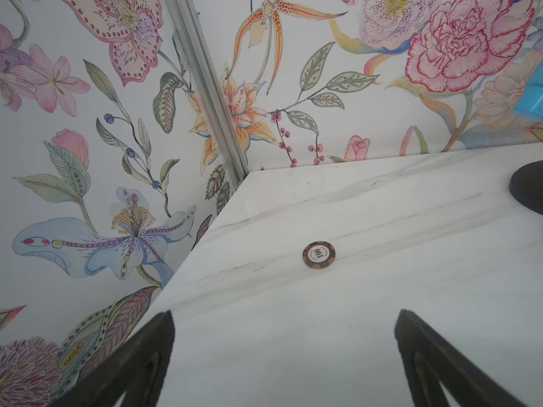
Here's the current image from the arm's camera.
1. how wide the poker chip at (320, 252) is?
approximately 4.0 cm
